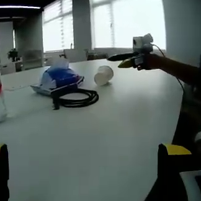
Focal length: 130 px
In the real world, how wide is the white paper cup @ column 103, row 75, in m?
0.091m

